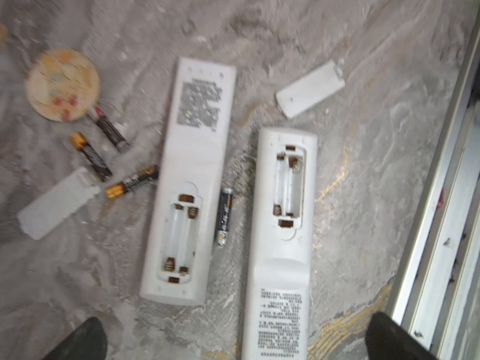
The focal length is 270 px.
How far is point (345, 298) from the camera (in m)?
0.23
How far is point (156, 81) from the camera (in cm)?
23.4
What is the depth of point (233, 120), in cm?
23.6
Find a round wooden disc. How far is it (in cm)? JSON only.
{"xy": [62, 84], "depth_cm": 22.0}
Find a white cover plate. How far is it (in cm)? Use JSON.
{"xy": [58, 203], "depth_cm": 21.3}
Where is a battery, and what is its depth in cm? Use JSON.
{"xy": [89, 156], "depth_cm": 21.4}
